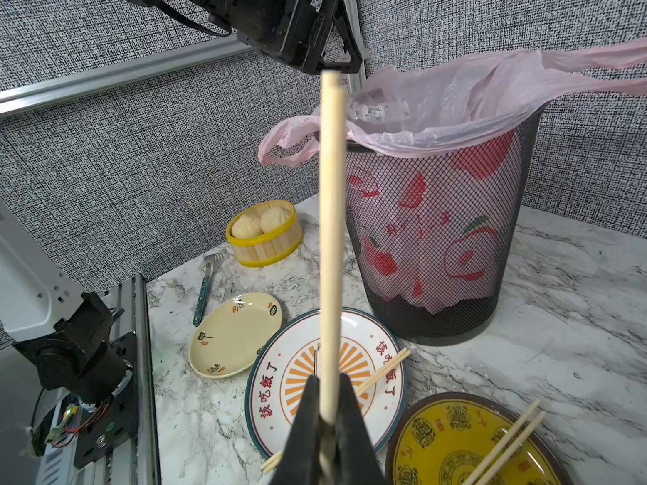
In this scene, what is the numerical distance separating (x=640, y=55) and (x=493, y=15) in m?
0.348

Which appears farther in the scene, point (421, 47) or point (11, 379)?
point (421, 47)

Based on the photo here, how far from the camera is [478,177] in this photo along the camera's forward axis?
237 millimetres

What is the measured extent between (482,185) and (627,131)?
366 mm

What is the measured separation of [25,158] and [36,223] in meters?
0.124

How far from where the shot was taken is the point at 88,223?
62.8cm

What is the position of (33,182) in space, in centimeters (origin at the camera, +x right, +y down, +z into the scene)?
(-57.3, -11.1, 55.8)

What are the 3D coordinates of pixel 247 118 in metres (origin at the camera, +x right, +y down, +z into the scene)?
(-0.197, -0.301, 0.719)

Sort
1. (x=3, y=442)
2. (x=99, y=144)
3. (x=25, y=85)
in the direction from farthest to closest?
1. (x=99, y=144)
2. (x=25, y=85)
3. (x=3, y=442)

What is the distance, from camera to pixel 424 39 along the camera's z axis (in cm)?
61.7

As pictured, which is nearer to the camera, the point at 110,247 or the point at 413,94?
the point at 413,94

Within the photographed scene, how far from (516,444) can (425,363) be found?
11.3cm

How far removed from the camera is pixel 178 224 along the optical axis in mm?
725

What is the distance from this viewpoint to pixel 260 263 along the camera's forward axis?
60.1cm

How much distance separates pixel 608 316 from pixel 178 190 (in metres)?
0.828

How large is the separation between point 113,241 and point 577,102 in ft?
3.136

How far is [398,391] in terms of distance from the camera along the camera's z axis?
1.045 feet

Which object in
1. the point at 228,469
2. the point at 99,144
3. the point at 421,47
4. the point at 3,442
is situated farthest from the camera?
the point at 421,47

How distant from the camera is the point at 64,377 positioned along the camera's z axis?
36.6 cm

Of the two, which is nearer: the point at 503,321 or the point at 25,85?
the point at 503,321

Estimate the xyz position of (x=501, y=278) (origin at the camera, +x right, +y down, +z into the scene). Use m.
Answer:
(0.220, 0.041, 0.341)

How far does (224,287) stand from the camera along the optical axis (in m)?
0.584

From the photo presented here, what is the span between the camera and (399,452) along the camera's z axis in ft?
0.919
